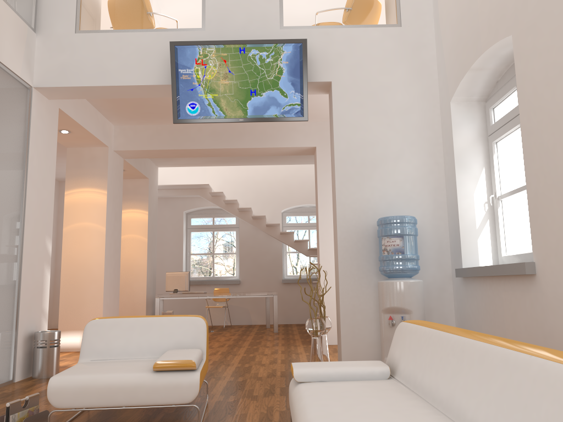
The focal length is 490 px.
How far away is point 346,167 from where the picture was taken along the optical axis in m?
5.00

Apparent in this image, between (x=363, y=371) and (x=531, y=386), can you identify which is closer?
(x=531, y=386)

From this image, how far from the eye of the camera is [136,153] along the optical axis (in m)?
7.72

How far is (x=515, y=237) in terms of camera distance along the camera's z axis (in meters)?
4.58

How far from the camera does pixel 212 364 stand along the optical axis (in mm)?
5570

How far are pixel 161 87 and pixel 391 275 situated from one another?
10.1 feet

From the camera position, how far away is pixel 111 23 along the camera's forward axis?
5271 millimetres

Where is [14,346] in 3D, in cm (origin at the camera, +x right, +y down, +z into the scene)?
(-258, 131, 471)

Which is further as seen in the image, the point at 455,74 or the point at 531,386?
the point at 455,74

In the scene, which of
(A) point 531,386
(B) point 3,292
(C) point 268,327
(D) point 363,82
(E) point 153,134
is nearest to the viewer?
(A) point 531,386

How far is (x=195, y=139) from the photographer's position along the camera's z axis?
24.9 feet

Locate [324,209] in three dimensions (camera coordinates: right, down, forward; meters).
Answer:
(0.65, -0.03, 7.41)

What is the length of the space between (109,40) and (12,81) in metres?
1.06

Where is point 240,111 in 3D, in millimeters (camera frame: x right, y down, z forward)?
(-420, -1024, 5004)

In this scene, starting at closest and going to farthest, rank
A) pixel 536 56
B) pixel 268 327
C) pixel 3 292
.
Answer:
pixel 536 56, pixel 3 292, pixel 268 327

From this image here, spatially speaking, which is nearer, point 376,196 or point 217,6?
point 376,196

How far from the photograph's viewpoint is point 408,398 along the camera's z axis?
217 cm

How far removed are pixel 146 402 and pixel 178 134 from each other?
525 cm

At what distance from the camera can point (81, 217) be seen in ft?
23.6

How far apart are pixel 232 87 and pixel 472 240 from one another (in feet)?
9.16

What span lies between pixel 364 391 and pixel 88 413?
7.15 feet

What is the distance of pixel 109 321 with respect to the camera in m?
3.66

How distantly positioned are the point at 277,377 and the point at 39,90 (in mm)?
3898
